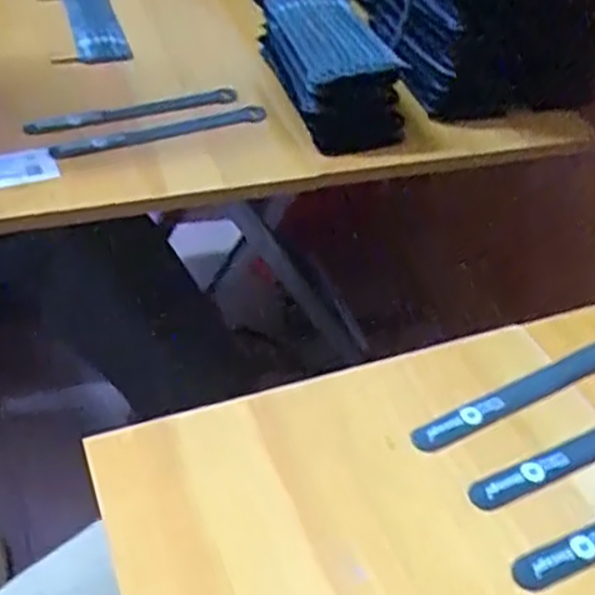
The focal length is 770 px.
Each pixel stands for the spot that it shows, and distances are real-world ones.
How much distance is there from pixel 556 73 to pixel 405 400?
450 mm

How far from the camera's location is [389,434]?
1.480 feet

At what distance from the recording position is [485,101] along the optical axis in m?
0.765

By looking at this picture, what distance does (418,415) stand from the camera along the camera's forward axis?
463 millimetres

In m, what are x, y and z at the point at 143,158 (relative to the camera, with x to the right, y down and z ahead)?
(-0.135, -0.121, 0.681)

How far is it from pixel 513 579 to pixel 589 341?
200 millimetres

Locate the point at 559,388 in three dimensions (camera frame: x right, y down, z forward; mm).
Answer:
(171, 59, 495)

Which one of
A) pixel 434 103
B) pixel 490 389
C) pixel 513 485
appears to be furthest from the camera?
pixel 434 103

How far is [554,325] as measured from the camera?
0.531 m

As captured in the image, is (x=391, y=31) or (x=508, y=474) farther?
(x=391, y=31)

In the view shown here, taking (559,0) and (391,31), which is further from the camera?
(391,31)

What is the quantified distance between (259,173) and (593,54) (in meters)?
0.360

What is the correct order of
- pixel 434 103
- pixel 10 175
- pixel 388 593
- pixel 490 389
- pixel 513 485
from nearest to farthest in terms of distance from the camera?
pixel 388 593 → pixel 513 485 → pixel 490 389 → pixel 10 175 → pixel 434 103

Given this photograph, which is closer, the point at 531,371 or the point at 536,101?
the point at 531,371

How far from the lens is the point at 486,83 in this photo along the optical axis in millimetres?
754

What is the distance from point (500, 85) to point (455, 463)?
1.478 ft

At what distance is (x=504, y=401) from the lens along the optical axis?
0.477 m

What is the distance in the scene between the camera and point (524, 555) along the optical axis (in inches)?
15.53

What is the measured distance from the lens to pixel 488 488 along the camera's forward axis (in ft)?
1.394

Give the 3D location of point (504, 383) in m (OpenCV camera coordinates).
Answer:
(0.133, 0.055, 0.488)

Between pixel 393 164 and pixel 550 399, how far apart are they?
0.288 meters

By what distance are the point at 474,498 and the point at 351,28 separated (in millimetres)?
513

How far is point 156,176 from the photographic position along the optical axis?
2.058ft
